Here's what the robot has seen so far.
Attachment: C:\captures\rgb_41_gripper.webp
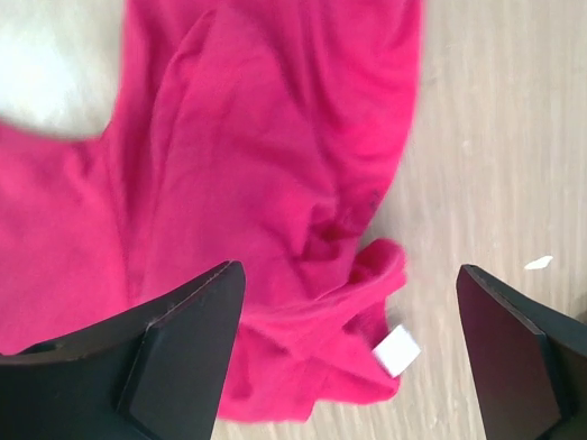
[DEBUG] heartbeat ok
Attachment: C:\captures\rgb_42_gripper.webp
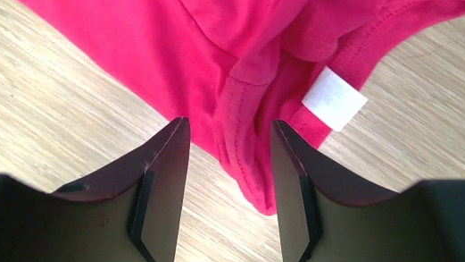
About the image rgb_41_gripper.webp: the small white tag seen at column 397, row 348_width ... 1 inch
